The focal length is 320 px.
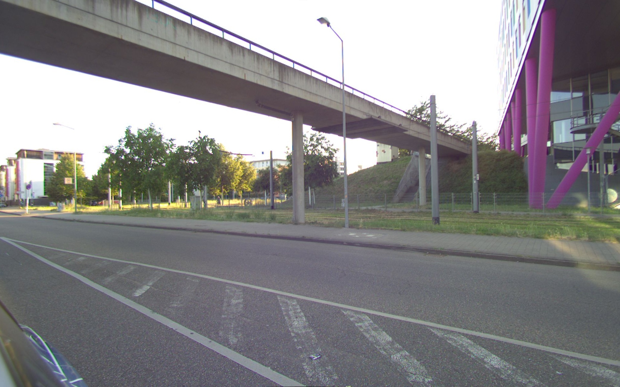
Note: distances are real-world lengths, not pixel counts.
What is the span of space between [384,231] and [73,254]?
10.4 meters

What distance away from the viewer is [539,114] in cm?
2147

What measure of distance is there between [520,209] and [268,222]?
19101 millimetres

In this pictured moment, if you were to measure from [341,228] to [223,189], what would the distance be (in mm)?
44830

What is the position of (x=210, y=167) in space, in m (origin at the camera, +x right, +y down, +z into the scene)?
(-6.88, -1.75, 23.46)

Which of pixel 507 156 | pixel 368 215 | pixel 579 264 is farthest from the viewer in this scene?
pixel 507 156

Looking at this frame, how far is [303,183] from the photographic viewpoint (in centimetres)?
1729

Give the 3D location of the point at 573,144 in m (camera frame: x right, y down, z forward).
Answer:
(24.56, -4.29, 29.53)

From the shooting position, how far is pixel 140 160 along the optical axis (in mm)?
29033

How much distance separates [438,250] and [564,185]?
2214cm

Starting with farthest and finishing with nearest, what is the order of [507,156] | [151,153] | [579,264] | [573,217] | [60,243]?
[507,156]
[151,153]
[573,217]
[60,243]
[579,264]

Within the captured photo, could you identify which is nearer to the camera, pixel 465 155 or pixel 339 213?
pixel 339 213

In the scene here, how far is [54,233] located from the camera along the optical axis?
47.1 feet

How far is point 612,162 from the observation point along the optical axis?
28951mm

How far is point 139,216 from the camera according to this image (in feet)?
81.8

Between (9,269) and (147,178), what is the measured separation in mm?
22118

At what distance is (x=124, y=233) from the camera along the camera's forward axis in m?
14.4

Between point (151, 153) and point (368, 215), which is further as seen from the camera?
point (151, 153)

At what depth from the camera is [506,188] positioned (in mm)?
30704

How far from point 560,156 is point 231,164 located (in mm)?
43309

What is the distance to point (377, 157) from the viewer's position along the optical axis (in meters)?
47.4

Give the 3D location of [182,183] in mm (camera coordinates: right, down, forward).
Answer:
(-9201, -674, 24260)

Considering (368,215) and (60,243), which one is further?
(368,215)
